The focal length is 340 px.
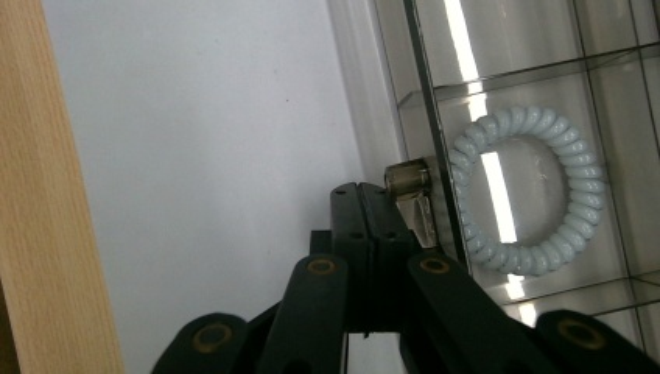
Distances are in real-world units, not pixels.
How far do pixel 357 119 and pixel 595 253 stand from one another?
0.096m

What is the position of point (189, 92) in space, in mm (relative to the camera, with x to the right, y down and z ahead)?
(-45, -30, 107)

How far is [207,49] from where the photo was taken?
107 millimetres

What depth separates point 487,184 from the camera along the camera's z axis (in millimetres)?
115

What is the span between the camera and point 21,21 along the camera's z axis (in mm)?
123

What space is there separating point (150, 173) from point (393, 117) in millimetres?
80

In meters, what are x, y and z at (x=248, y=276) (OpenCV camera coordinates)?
(-0.026, 0.029, 0.109)

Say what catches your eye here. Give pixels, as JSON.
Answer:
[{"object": "pale blue spiral hair tie", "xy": [531, 190]}]

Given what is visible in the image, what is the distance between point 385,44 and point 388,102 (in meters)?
0.019

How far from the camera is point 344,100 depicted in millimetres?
111

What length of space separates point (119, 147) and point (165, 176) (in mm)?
17

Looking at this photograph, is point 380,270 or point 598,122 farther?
point 598,122

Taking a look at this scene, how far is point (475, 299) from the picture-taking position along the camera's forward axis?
58 millimetres

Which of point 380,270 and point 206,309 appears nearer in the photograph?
point 380,270

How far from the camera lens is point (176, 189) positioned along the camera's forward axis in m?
0.107

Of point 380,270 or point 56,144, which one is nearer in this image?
point 380,270

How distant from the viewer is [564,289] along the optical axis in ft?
0.384

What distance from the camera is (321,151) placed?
110 millimetres
